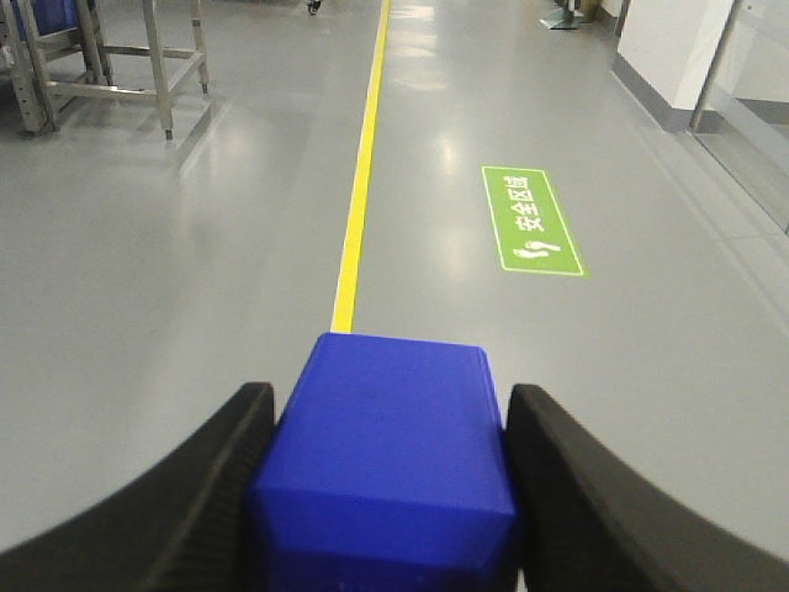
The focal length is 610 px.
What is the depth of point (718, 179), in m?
2.63
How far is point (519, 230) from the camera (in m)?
2.16
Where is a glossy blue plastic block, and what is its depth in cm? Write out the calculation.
Position in the image: (379, 492)
Edge pixels: (264, 463), (503, 463)
Apparent span = 503 - 264 = 239 px
Actual span: about 4.1 cm
Distance from the camera = focal length * actual span / apparent span = 610 * 4.1 / 239 = 10.5 cm
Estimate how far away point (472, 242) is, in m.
2.07
